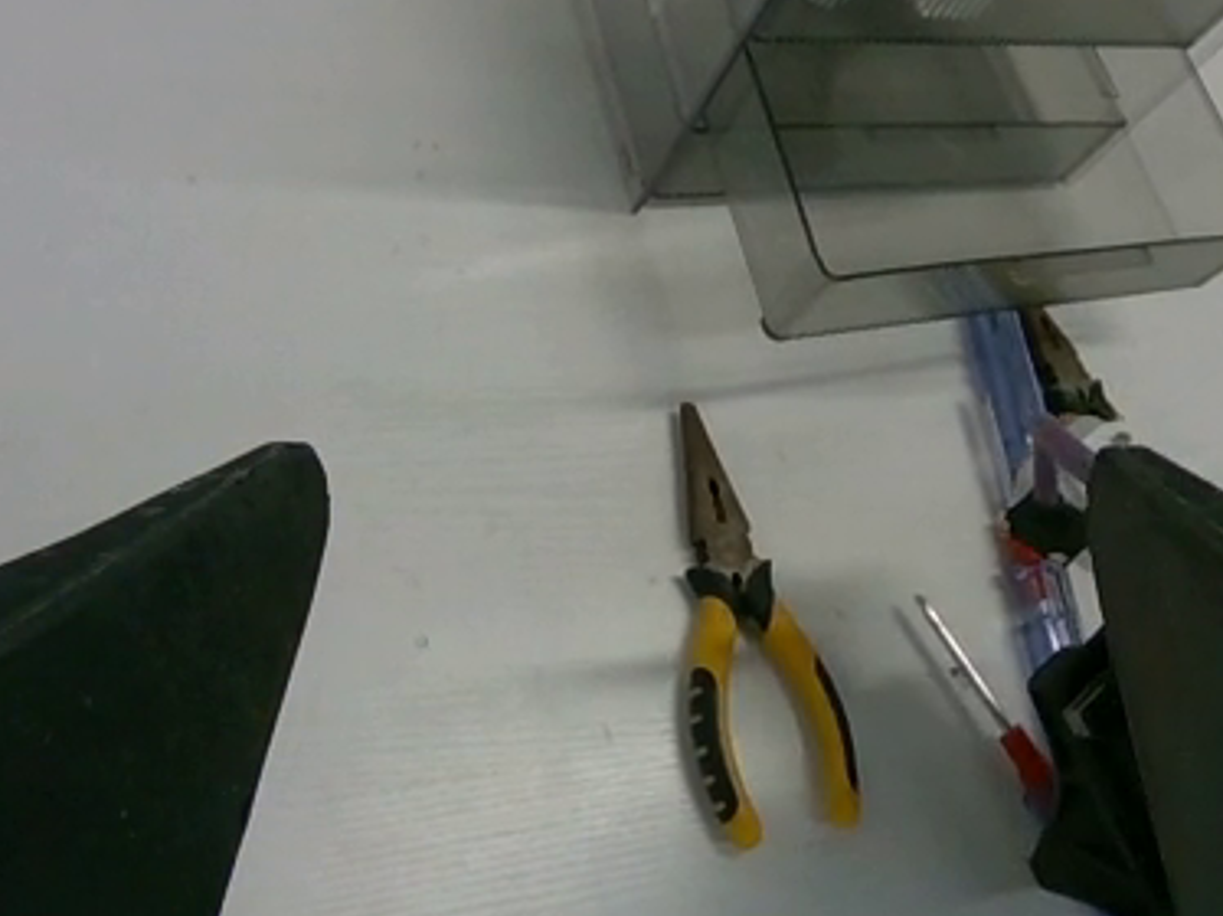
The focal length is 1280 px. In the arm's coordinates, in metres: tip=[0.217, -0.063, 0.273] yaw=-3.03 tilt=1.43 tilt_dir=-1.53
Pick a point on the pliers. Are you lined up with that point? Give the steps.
Pliers: pixel (734, 587)
Spot straight below the gripper: (345, 833)
Gap right in the image ≈ 0.121 m
Gap up in the image ≈ 0.089 m
Image right, in the arm's axes = (cos(yaw), sin(yaw)) = (cos(-3.03), sin(-3.03)) = (-0.994, -0.111)
Image up, in the arm's axes = (-sin(yaw), cos(yaw)) = (0.111, -0.994)
Move = gap right × image right + gap up × image up = 0.121 × (-0.994, -0.111) + 0.089 × (0.111, -0.994) = (-0.110, -0.102) m
New position = tip + move = (0.217, -0.063) + (-0.110, -0.102) = (0.107, -0.165) m
Distance to move = √((-0.110)² + (-0.102)²) = 0.150 m
Lined up (within 0.02 m)? 0.150 ≥ 0.02, so no
